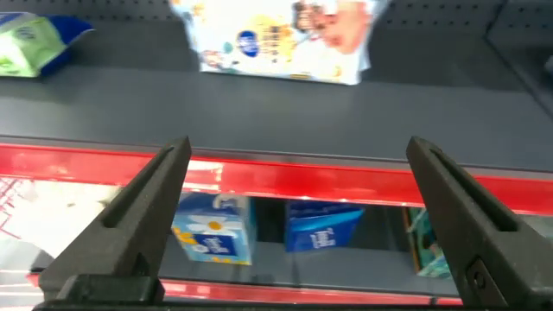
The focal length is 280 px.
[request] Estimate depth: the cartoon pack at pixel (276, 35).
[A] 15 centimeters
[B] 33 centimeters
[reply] [B] 33 centimeters
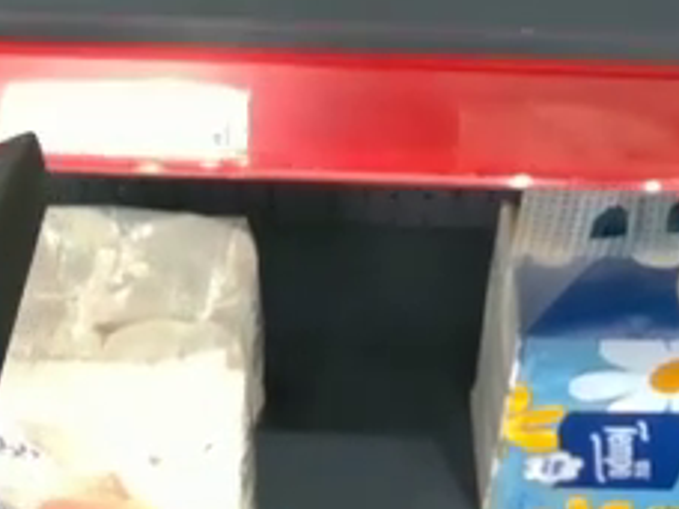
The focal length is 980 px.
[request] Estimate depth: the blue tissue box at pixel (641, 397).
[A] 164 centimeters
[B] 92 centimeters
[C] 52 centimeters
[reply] [C] 52 centimeters
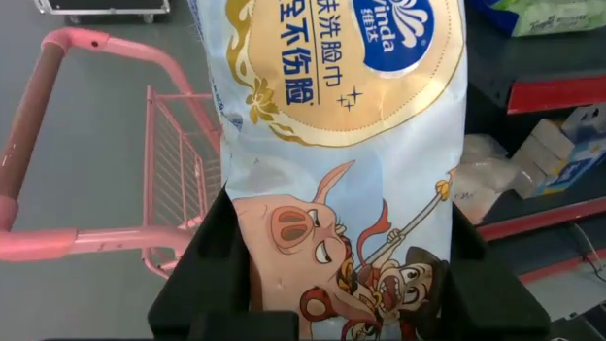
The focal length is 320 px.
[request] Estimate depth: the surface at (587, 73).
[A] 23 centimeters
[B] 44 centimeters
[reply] [B] 44 centimeters
